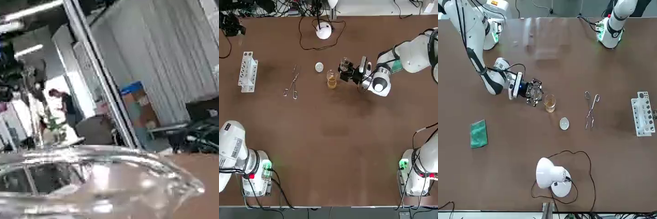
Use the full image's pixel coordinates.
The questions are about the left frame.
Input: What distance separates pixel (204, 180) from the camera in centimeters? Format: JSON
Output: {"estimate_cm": 84.7}
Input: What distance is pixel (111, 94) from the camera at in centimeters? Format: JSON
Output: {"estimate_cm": 140.5}
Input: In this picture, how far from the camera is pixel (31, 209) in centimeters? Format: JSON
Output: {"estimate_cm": 10.9}
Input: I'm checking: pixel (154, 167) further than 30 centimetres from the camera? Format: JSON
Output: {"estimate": false}
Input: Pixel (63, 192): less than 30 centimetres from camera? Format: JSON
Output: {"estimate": true}
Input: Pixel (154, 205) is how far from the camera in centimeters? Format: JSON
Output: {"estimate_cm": 11.7}
